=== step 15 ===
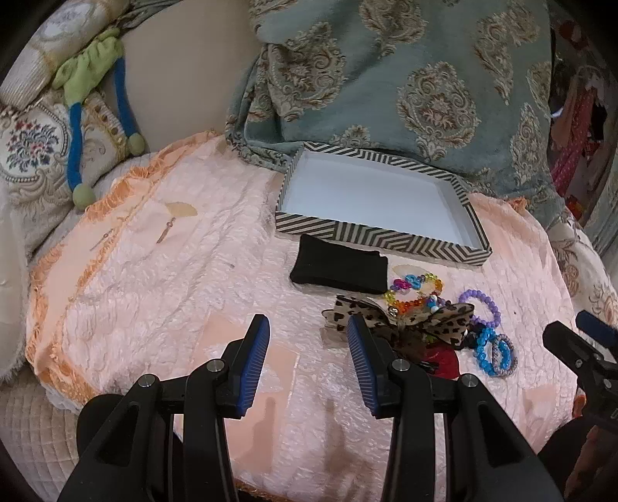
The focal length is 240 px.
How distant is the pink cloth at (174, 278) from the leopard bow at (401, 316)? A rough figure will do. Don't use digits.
twenty-six centimetres
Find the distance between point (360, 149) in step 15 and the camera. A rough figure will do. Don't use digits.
forty-six centimetres
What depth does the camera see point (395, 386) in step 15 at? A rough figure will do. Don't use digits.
seven centimetres
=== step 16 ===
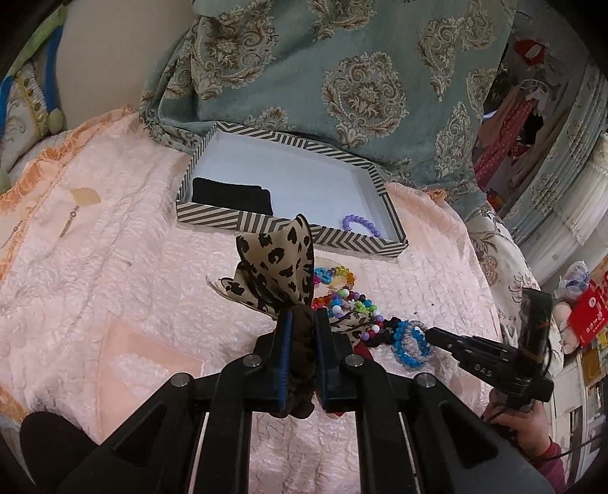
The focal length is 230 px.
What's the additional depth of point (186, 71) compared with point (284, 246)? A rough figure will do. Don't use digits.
nineteen centimetres
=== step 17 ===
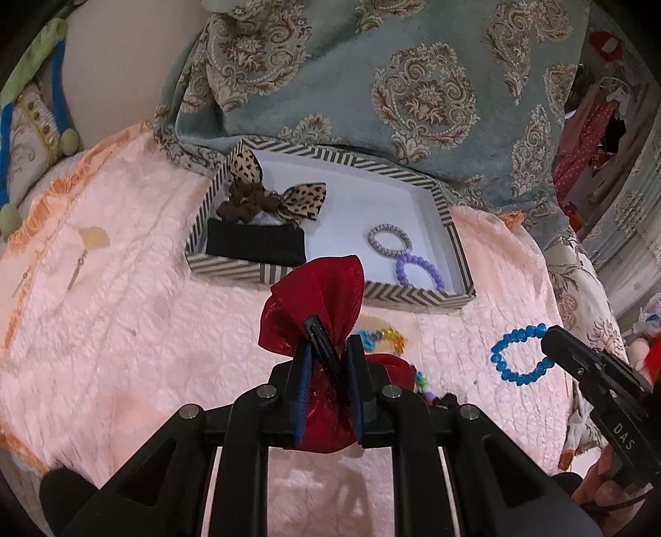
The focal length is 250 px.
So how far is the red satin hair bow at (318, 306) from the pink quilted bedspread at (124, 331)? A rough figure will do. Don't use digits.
nineteen centimetres
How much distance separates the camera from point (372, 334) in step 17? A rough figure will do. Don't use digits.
twenty-five centimetres
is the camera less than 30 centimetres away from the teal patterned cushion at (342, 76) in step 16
nope
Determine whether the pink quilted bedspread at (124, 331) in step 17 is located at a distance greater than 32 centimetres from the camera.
nope
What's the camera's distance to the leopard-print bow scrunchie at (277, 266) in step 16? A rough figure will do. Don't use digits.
eleven centimetres
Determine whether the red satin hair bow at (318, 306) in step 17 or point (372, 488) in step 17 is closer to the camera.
the red satin hair bow at (318, 306) in step 17
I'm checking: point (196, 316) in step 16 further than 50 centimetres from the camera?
nope
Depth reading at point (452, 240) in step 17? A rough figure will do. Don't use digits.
thirty-four centimetres
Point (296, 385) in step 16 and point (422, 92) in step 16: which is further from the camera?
point (422, 92) in step 16
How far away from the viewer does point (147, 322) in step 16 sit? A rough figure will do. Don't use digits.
seventeen centimetres
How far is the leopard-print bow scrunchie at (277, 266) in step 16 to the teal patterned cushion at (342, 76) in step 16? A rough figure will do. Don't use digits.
forty-eight centimetres
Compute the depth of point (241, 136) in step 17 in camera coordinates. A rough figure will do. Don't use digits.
thirty-five centimetres
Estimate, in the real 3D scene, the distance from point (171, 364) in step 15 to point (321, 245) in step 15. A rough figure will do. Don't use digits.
twenty centimetres
